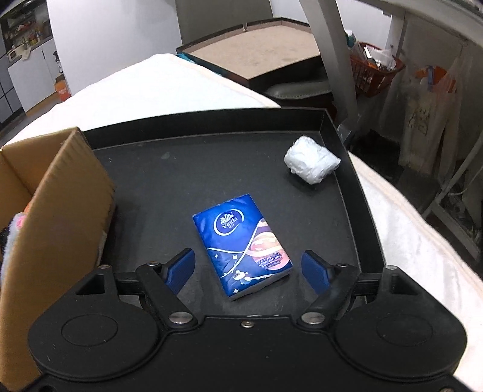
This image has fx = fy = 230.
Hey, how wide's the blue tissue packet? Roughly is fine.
5cm
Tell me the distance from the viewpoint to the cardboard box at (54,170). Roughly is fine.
10cm
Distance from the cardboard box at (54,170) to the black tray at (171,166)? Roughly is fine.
13cm
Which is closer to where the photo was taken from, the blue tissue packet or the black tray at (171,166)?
the blue tissue packet
